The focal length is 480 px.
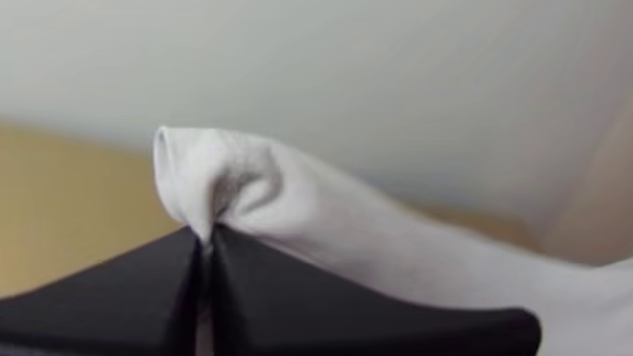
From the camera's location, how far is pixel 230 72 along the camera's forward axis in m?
0.665

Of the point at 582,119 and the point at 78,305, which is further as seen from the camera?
the point at 582,119

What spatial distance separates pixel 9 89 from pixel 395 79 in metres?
0.595

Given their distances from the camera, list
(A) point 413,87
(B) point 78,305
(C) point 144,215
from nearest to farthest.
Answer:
1. (B) point 78,305
2. (C) point 144,215
3. (A) point 413,87

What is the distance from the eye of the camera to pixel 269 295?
0.060 meters

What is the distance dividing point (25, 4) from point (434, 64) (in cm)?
63.1

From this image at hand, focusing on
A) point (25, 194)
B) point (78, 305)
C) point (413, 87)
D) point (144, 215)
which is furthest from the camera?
point (413, 87)

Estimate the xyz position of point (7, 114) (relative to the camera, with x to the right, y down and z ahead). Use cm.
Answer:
(-44.2, -8.4, 58.4)

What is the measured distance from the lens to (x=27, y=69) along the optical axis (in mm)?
558

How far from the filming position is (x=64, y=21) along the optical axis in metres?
0.535

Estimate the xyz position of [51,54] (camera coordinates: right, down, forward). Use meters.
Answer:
(-0.352, -0.162, 0.557)

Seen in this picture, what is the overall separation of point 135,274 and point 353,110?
0.726 metres

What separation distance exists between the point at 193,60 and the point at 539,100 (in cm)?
70.3

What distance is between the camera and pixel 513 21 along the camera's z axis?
0.769 meters

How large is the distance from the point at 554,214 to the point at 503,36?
0.661 metres

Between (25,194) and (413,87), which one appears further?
(413,87)

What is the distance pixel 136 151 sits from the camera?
2.135 ft

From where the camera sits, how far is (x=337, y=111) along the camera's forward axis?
769mm

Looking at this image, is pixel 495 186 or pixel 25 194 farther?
pixel 495 186

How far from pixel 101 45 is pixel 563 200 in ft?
3.895

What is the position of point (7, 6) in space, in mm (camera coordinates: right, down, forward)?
(-391, -217, 493)

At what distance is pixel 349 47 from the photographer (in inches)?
27.61

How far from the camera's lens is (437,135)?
877 mm
